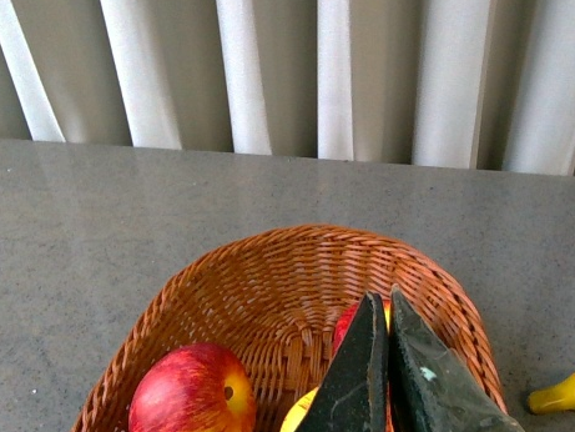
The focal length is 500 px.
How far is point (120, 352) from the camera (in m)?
0.314
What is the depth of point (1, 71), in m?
0.702
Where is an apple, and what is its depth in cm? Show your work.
Location: (193, 405)
Edge pixels: (131, 403), (255, 403)
Span in the image = 255 - 131 = 124 px
Physical span ≈ 6.9 cm
Depth = focal length × physical span / span in the image = 500 × 6.9 / 124 = 27.8 cm
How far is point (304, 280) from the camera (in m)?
0.425
